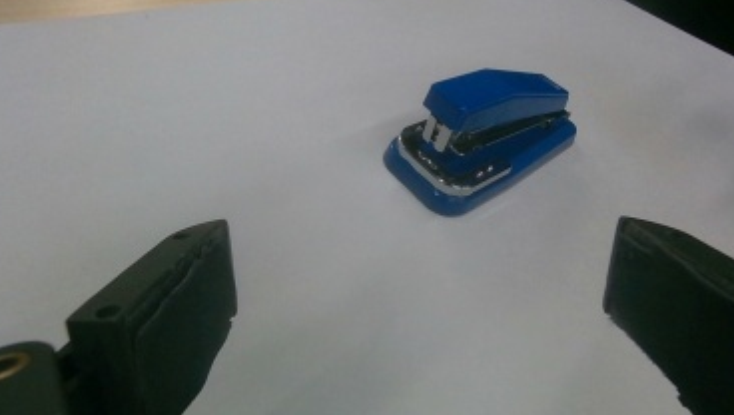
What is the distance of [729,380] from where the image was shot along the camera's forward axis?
0.064 metres

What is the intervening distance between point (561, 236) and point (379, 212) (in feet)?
0.324

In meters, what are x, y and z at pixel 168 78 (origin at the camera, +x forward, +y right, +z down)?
(0.260, -0.118, -0.076)

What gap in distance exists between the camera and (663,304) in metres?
0.076

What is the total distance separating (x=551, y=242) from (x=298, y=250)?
0.131 meters

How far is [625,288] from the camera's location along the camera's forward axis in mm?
85

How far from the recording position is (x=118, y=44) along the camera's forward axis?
10.70 inches

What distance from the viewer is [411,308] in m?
0.185

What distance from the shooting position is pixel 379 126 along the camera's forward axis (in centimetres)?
26.5

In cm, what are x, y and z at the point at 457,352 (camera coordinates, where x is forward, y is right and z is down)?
(17.5, 3.7, 5.9)

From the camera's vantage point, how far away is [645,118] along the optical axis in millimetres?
328

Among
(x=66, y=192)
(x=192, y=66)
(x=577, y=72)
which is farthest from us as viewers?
(x=577, y=72)

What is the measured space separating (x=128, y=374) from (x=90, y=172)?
177 mm

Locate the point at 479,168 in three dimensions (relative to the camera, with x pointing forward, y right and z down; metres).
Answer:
(0.228, 0.060, -0.020)

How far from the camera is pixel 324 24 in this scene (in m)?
0.335

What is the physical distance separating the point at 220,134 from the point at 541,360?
0.193 metres

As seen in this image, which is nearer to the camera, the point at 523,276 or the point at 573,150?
the point at 523,276

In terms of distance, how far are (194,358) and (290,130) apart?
185mm

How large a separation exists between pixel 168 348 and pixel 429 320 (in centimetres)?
13.0

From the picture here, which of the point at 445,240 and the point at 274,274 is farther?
the point at 445,240

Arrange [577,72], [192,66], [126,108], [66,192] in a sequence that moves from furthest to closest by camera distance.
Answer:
1. [577,72]
2. [192,66]
3. [126,108]
4. [66,192]

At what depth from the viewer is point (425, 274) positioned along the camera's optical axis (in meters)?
0.198

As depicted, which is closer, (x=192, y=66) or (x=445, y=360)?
(x=445, y=360)
